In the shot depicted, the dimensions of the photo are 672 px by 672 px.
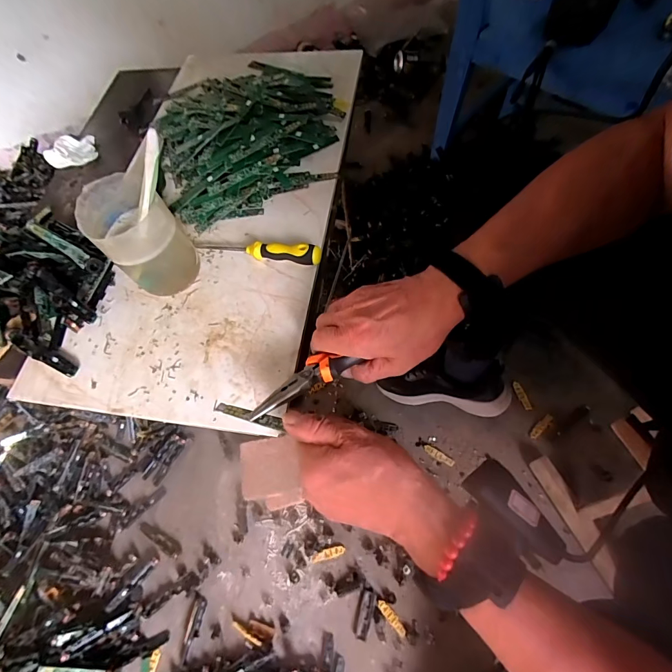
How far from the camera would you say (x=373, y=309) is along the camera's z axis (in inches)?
12.46

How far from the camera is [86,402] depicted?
0.369 metres

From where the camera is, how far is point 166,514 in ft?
2.390

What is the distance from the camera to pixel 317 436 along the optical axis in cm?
27.6

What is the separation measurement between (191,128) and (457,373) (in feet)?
1.825

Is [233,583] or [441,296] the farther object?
[233,583]

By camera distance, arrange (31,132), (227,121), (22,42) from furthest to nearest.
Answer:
(31,132) > (22,42) > (227,121)

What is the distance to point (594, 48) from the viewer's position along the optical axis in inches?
20.36

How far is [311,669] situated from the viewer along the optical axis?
600mm

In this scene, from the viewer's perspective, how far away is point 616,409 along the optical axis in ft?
2.306

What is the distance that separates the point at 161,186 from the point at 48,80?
835mm

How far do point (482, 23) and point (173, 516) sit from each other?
1.004 m

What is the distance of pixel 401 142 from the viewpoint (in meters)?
1.002

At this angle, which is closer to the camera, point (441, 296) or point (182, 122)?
point (441, 296)

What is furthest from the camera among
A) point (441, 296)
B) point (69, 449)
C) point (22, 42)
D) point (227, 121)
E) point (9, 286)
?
point (22, 42)

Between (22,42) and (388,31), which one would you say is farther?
(388,31)

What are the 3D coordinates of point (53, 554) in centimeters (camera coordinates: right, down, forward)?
(-49.8, 38.6, 66.5)

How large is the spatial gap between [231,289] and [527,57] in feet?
1.873

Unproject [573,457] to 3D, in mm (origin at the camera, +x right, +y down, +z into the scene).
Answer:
(428, 219, 679)

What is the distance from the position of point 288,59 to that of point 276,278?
1.244ft

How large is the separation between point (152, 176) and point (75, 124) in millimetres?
1041

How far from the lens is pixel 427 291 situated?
30.8 centimetres

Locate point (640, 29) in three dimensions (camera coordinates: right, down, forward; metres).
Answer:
(0.411, -0.413, 0.509)
